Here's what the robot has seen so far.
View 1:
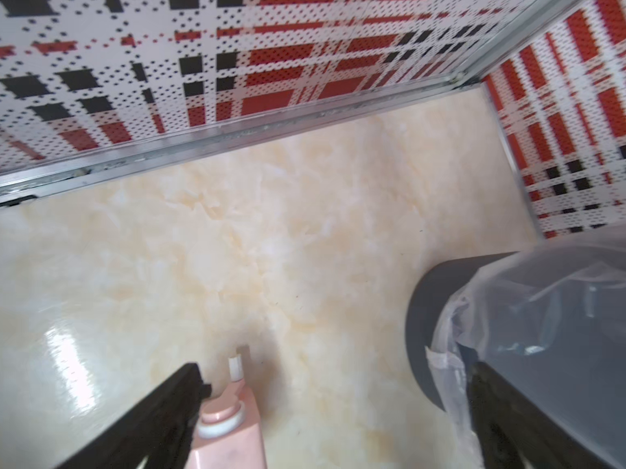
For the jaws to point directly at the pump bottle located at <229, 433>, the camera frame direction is down.
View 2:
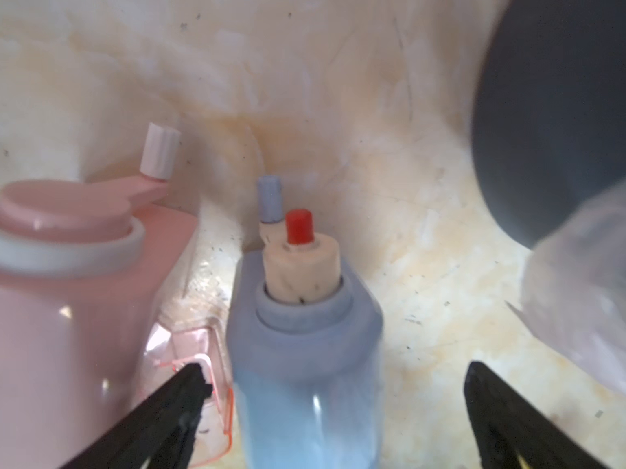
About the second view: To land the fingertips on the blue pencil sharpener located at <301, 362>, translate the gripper 0.009 m to the left, 0.020 m up and 0.009 m back.
